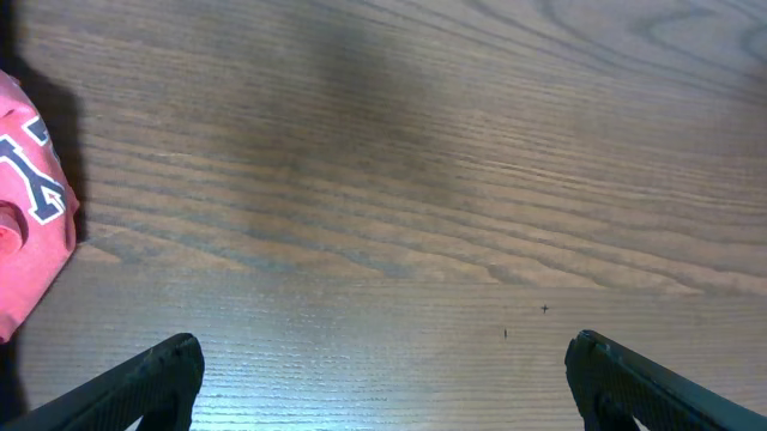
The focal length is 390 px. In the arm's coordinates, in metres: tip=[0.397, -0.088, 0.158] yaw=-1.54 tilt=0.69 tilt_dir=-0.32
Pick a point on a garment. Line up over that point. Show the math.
Garment: at (38, 201)
Where the gripper would land: (315, 312)
Error right in the picture ≈ -0.145 m
Error up in the picture ≈ 0.058 m
Picture right, in the arm's axes = (cos(yaw), sin(yaw)) = (cos(-1.54), sin(-1.54)) = (0.031, -1.000)
Picture up, in the arm's axes = (-sin(yaw), cos(yaw)) = (1.000, 0.031)
Move = error right × picture right + error up × picture up = -0.145 × (0.031, -1.000) + 0.058 × (1.000, 0.031) = (0.054, 0.147) m
New position = tip + move = (0.397, -0.088) + (0.054, 0.147) = (0.451, 0.059) m
Distance to move = √(0.054² + 0.147²) = 0.157 m
Already lined up (within 0.02 m)? 0.157 ≥ 0.02, so no
